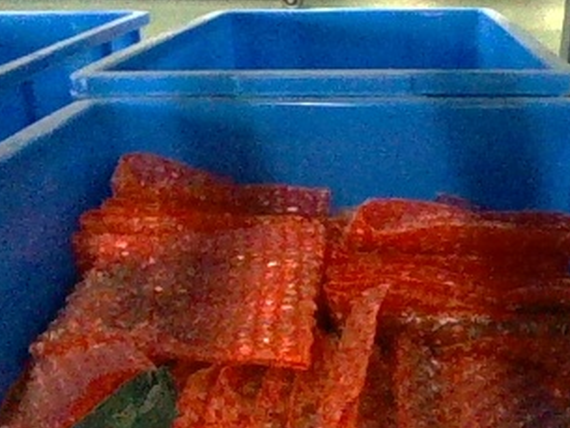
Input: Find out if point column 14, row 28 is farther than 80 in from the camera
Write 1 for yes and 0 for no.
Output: 0
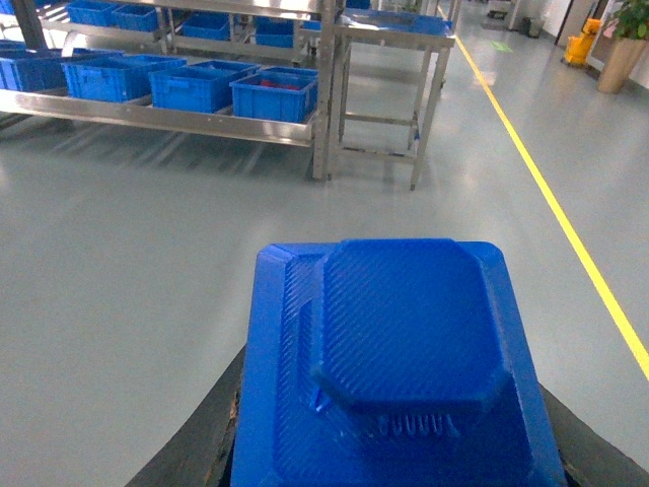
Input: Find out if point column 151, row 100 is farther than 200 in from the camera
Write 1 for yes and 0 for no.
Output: 0
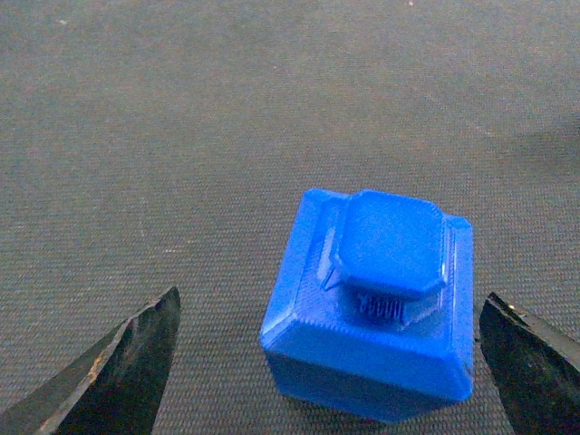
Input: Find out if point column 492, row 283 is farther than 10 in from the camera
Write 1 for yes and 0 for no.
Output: 0
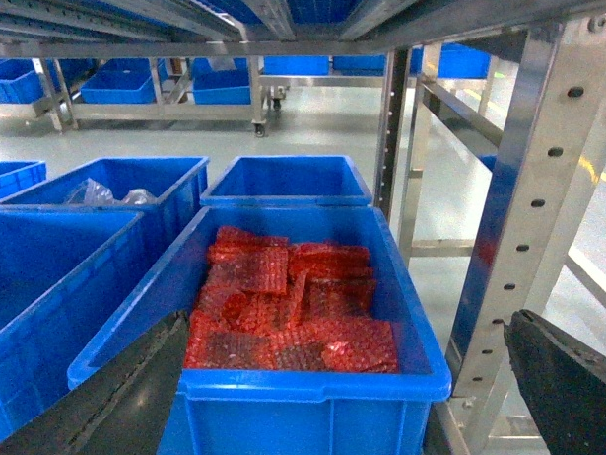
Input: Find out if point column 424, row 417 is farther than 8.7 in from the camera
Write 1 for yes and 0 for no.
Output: 1
